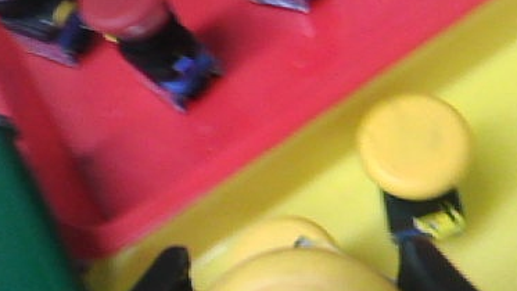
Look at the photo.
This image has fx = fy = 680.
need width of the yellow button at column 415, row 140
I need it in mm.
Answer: Around 37 millimeters, I'd say.
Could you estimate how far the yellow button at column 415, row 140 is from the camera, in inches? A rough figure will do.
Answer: About 9 inches.
